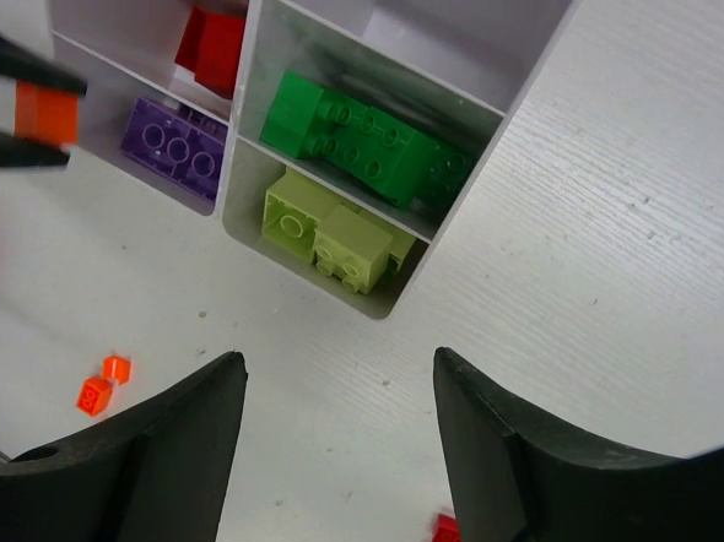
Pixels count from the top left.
To slide the purple brick located at (x=179, y=144) until it touches the orange brick located at (x=47, y=113), which way, left or right, must the purple brick located at (x=179, y=144) be pushed as seen in the image?
Options: right | left
left

On which side should I place a label so it stays clear of the orange brick located at (x=47, y=113), left or right?
Options: left | right
right

To swap the places of the green brick located at (x=351, y=245) and the purple brick located at (x=179, y=144), which way in the image must the green brick located at (x=351, y=245) move, left or right?
Options: left | right
left

A caption banner slides in from one edge of the photo. From which edge, bottom or top, must it come to cover the purple brick located at (x=179, y=144) before the green brick located at (x=351, y=245)?
Options: top | bottom
top

